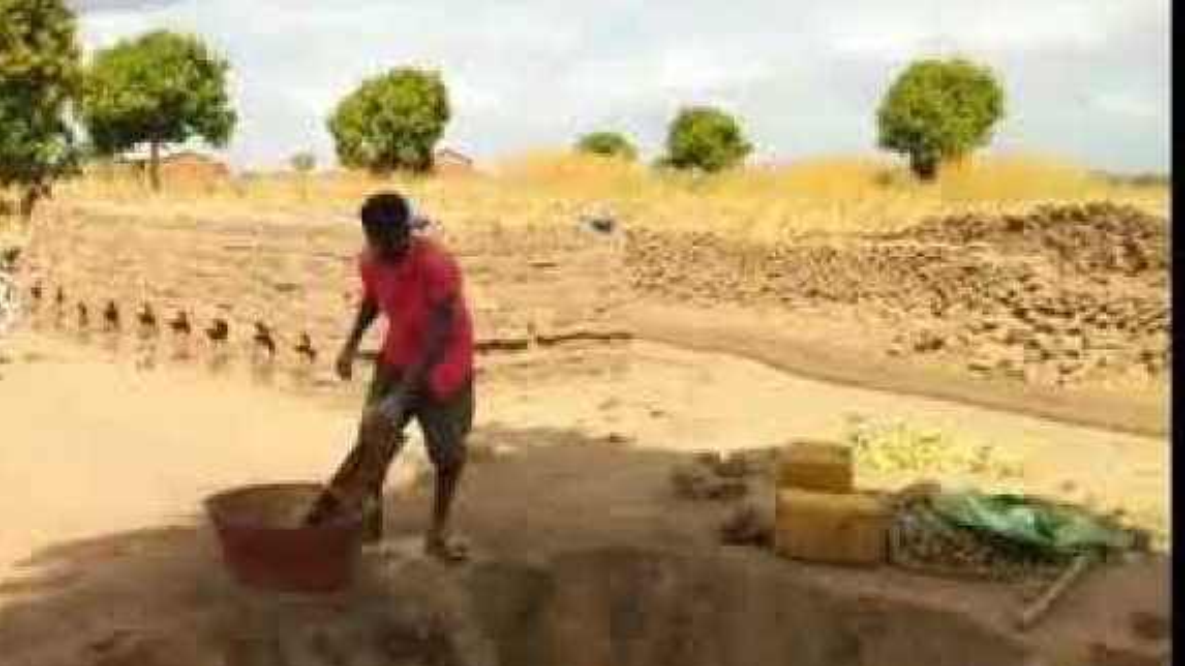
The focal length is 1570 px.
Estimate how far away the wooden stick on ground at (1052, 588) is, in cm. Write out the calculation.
Opposite edges: (1017, 628), (1091, 555)
Physical size ≈ 40.8 cm
Size in the image = √((1091 − 1017)² + (628 − 555)²) = 104 px
Depth = focal length × physical size / size in the image = 1570 × 40.8 / 104 = 615.9 cm
